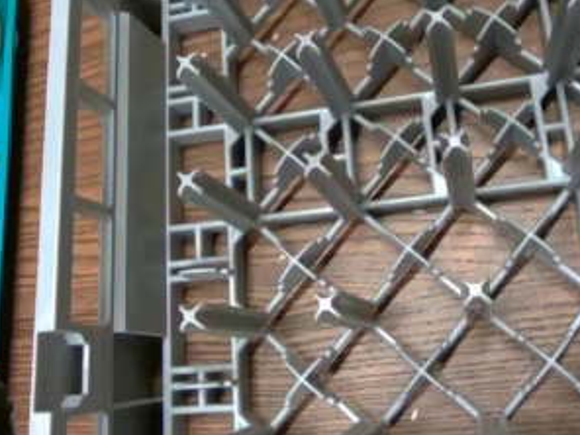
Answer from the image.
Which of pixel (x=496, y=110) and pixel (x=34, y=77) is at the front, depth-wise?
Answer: Pixel (x=496, y=110)
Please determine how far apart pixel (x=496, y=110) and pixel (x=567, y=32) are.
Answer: 5.1cm
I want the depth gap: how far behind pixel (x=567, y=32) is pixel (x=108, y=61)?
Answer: 6.5cm
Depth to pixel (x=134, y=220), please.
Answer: 30.4cm
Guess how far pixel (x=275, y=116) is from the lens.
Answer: 33.2cm
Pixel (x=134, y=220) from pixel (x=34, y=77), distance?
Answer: 16.0cm
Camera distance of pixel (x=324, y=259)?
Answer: 32.4cm
